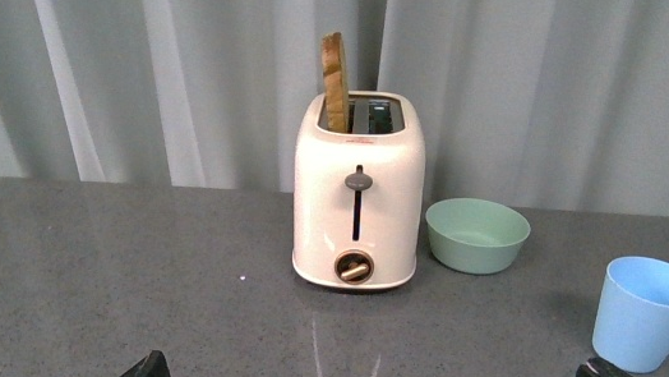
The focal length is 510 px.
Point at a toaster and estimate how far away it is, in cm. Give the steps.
Position in the image: (358, 178)
Opposite edges: (294, 187), (421, 193)
Span in the image = sqrt((421 - 294)**2 + (193 - 187)**2) = 127 px
Actual span ~ 12.3 cm
Depth = focal length * actual span / span in the image = 510 * 12.3 / 127 = 49.4 cm
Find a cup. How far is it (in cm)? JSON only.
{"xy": [638, 309], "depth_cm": 42.0}
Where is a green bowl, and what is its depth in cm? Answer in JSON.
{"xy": [494, 229], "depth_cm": 63.7}
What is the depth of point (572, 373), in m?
0.451
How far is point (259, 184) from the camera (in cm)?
78.8
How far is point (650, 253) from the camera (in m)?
0.638
